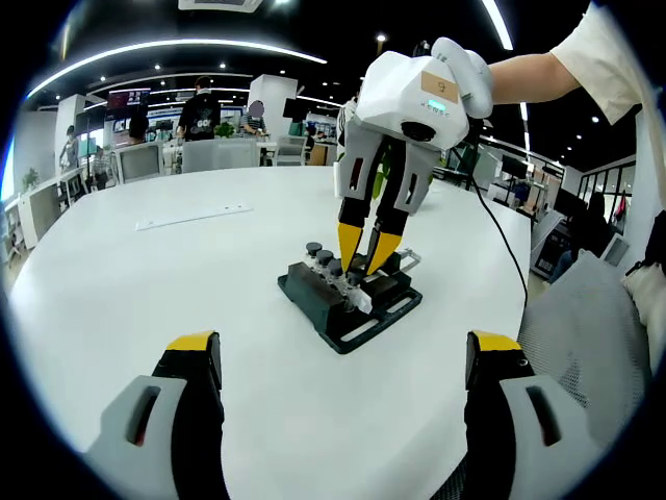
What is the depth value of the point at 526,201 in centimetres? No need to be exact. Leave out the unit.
360
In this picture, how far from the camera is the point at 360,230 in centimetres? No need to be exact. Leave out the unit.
19
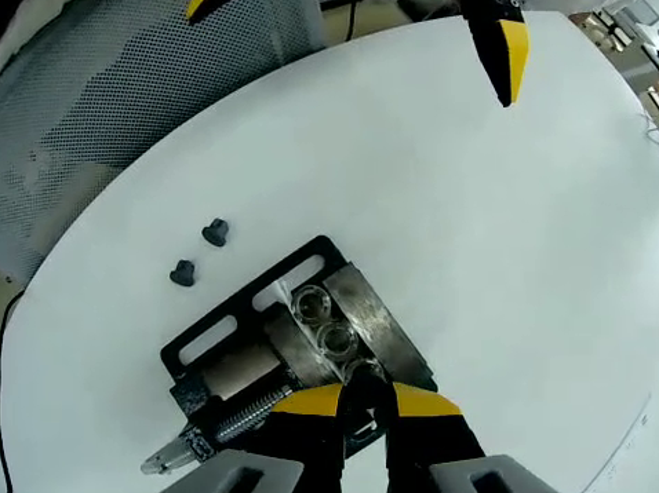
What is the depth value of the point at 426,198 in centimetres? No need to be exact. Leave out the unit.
21
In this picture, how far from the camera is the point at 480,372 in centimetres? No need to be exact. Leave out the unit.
18
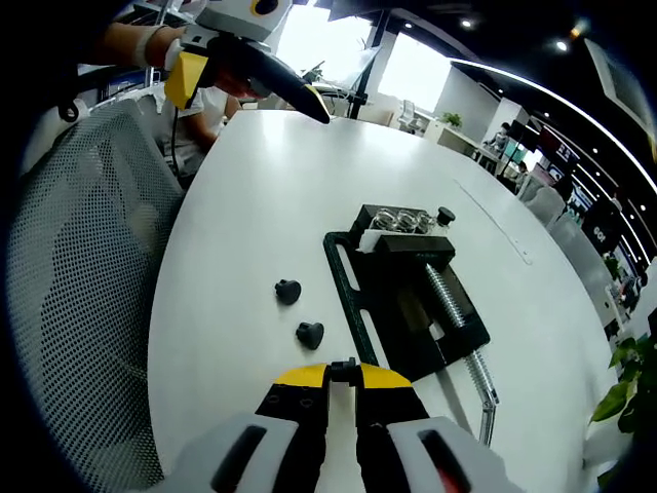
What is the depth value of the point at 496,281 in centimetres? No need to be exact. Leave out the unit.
25
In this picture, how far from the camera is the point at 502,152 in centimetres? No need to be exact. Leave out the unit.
290
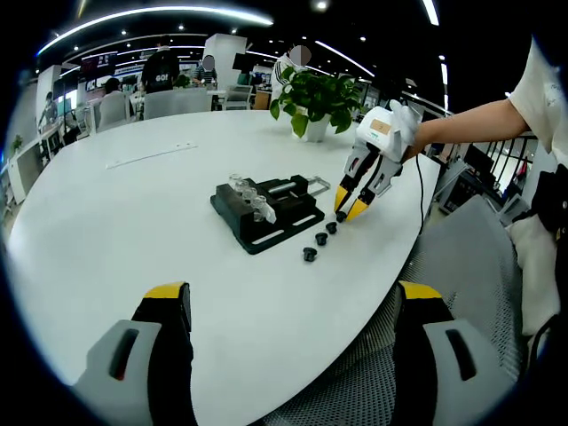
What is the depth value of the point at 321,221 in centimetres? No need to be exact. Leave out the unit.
31
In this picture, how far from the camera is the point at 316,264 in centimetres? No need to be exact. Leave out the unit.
23
